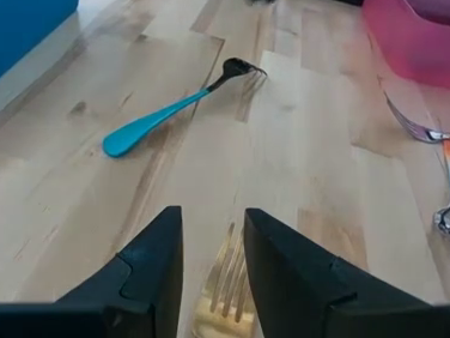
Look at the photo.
Prompt: Towing the teal-handled fork at (165, 118) and the gold fork at (220, 295) away from the lens together, is the gold fork at (220, 295) the trailing one?
Response: yes

Prompt: If depth is the z coordinate along the optical axis, pointing away from the lens, is the depth of the teal-handled fork at (165, 118) lower than that of the gold fork at (220, 295)?
Response: no

Prompt: Turn the image a quarter turn anticlockwise: which of the gold fork at (220, 295) or the teal-handled fork at (165, 118) is then nearer the left-hand edge?
Response: the teal-handled fork

